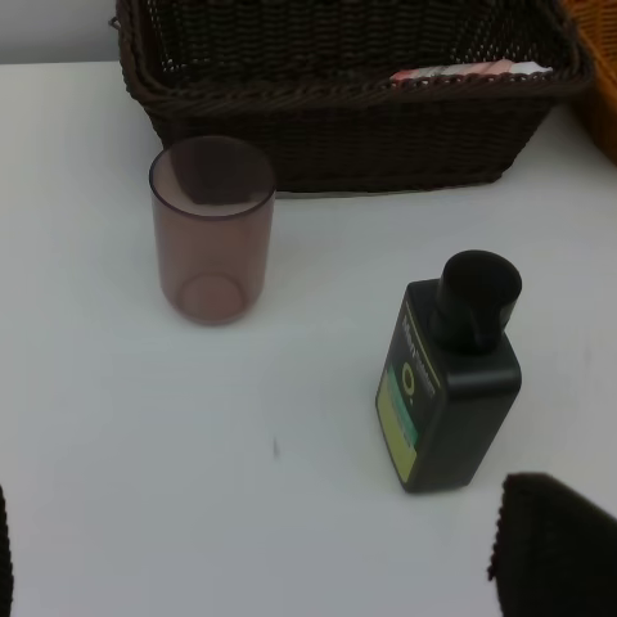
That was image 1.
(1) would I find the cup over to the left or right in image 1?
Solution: Left.
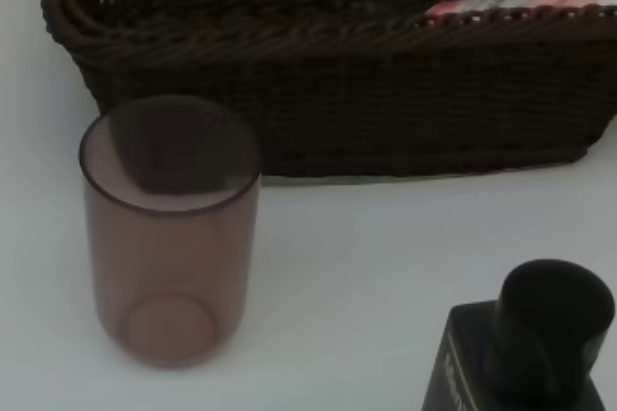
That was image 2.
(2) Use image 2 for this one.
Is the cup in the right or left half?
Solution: Left.
